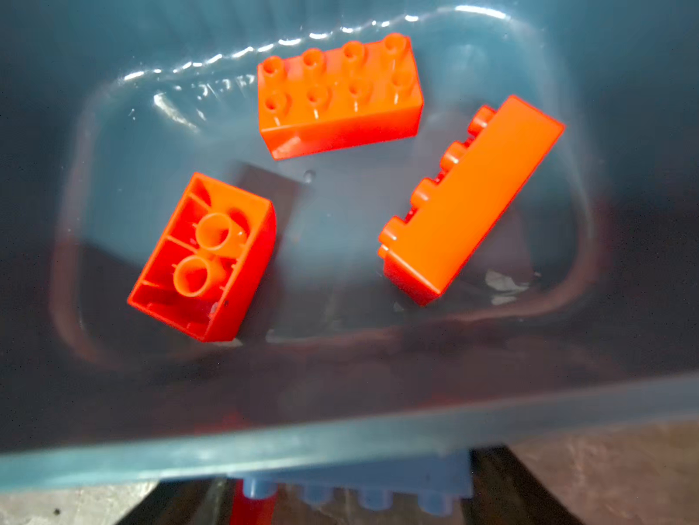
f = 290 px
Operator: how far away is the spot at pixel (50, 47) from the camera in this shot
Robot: 0.122 m
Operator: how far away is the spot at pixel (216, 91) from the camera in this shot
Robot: 0.137 m
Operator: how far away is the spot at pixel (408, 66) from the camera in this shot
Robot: 0.112 m
